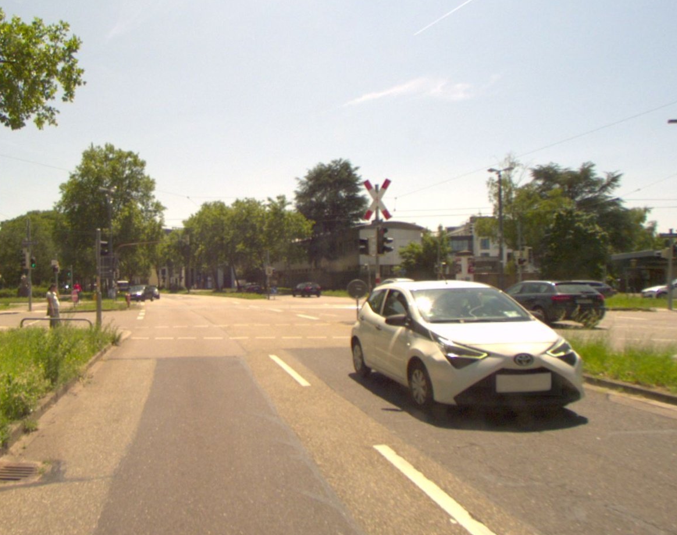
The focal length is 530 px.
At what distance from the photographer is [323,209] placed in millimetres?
71944

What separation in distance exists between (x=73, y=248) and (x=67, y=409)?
58.2 m

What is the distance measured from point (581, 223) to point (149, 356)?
48640 millimetres

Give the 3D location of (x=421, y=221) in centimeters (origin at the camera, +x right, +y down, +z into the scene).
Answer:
(998, -615, 7769)

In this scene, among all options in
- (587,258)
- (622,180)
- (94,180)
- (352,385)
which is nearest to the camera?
(352,385)

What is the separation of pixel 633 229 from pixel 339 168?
129 ft

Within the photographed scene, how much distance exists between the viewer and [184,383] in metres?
8.36

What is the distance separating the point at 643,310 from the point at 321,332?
51.3 ft

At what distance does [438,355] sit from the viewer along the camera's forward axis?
694 centimetres

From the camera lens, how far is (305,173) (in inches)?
2902

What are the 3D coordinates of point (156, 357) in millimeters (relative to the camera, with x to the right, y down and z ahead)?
(-3999, 1972, 10916)

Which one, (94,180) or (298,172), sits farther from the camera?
(298,172)

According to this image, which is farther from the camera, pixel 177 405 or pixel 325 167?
pixel 325 167

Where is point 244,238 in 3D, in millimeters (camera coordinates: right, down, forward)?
(-14259, -4327, 76787)

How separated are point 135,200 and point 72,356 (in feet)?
186

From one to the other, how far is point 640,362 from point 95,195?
5796cm

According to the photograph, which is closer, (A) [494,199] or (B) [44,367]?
(B) [44,367]

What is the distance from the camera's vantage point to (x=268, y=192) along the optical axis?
66.7 m

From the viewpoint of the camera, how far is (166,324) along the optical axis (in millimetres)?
19751

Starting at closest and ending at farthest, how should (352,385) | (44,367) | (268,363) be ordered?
(44,367) → (352,385) → (268,363)

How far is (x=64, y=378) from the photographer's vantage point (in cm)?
708

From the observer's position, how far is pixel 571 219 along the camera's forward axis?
54958 millimetres

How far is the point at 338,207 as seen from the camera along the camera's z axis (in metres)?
71.8
